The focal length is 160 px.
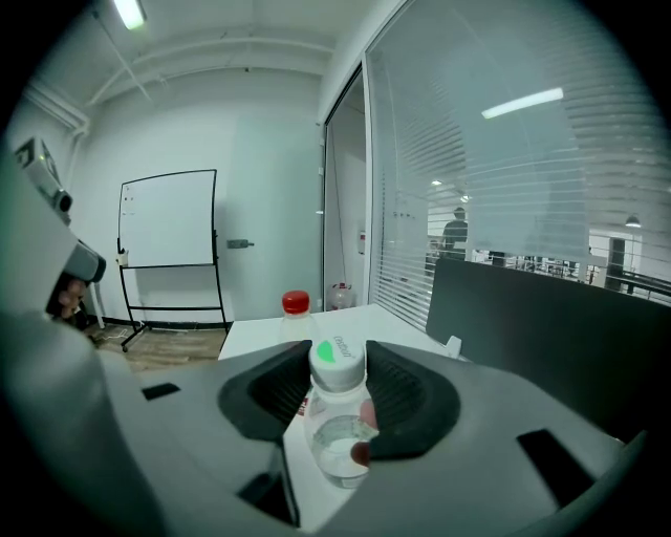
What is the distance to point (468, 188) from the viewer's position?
34.3 cm

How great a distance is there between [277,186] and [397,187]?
117.3 centimetres

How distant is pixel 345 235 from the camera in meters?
1.979

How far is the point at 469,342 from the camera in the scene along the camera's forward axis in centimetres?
29.9

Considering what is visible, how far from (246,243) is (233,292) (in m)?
0.461

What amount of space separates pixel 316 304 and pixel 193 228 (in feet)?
4.682

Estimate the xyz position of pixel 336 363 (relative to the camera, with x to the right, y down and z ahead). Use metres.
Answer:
(0.000, 0.063, 0.090)

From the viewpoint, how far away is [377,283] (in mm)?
736

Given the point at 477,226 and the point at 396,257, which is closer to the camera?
the point at 477,226

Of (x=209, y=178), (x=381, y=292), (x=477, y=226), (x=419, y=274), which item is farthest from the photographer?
(x=209, y=178)

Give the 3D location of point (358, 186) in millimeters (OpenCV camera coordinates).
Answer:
(284, -1036, 1980)

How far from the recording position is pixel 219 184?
1189 mm

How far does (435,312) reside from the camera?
0.401 metres

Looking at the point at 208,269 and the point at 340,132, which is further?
the point at 340,132

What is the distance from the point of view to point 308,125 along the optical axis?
4.572 ft

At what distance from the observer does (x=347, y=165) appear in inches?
74.46

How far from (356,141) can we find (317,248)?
166.5 centimetres

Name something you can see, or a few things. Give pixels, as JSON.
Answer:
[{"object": "green-capped bottle", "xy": [341, 434]}]
